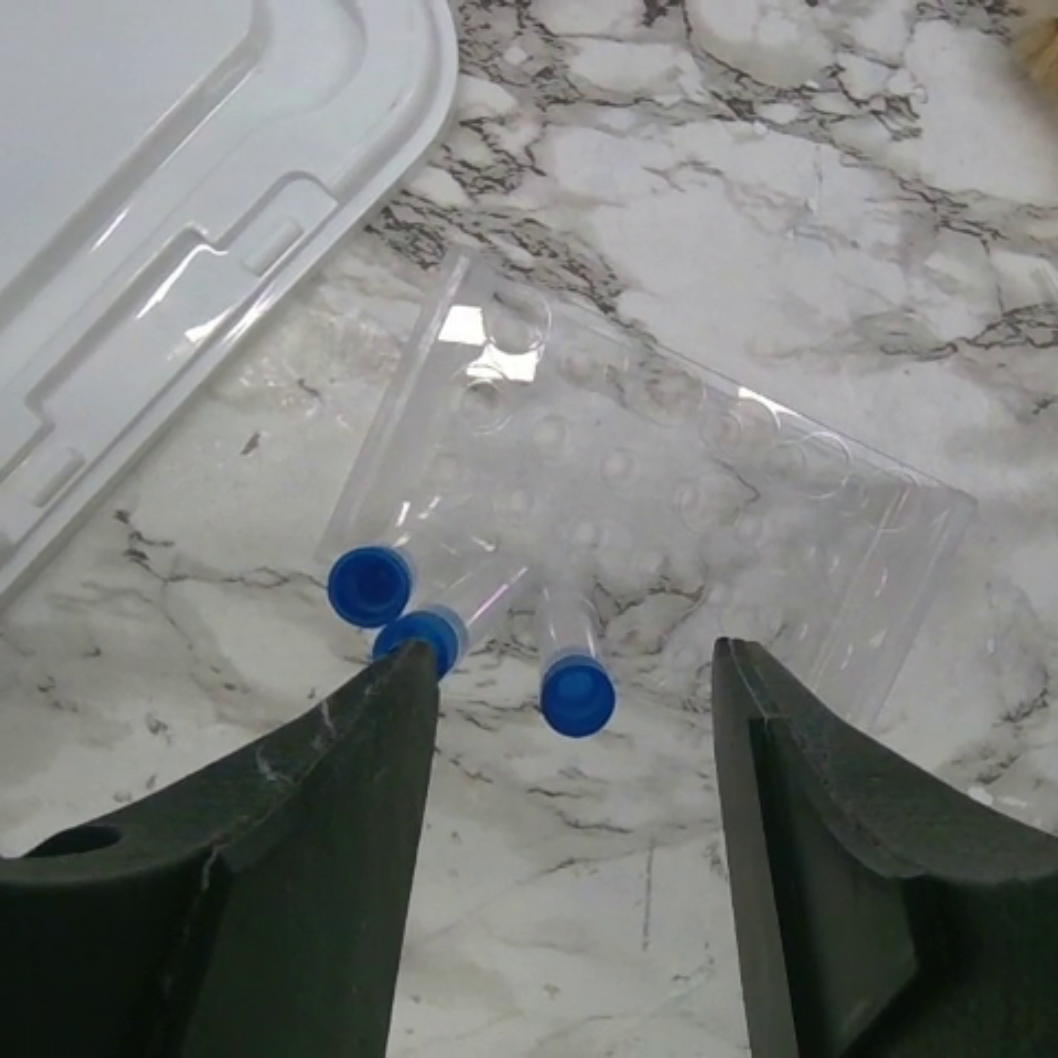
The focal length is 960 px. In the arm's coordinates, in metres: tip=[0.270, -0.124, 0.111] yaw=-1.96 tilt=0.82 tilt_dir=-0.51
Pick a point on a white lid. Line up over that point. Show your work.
White lid: at (14, 287)
Going straight down, the gripper lands at: (544, 591)
Gap right in the picture ≈ -0.119 m
Gap up in the picture ≈ 0.071 m
Picture right, in the arm's axes = (cos(yaw), sin(yaw)) = (cos(-1.96), sin(-1.96)) = (-0.379, -0.925)
Picture up, in the arm's axes = (-sin(yaw), cos(yaw)) = (0.925, -0.379)
Move = gap right × picture right + gap up × picture up = -0.119 × (-0.379, -0.925) + 0.071 × (0.925, -0.379) = (0.111, 0.083) m
New position = tip + move = (0.270, -0.124) + (0.111, 0.083) = (0.381, -0.041) m
Length of the move = √(0.111² + 0.083²) = 0.139 m
Lined up already (within 0.02 m)? 0.139 ≥ 0.02, so no
